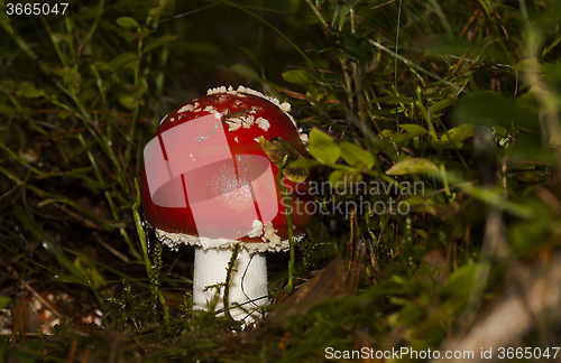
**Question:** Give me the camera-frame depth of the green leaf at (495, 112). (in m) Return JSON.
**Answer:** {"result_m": 0.172}

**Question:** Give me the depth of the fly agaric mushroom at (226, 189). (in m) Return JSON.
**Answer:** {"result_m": 0.246}

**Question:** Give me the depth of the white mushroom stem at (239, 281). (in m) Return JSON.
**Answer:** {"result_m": 0.279}

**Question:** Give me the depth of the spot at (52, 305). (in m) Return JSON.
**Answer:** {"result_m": 0.324}

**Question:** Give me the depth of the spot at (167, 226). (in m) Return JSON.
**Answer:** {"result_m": 0.258}

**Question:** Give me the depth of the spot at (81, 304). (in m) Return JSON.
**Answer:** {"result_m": 0.330}

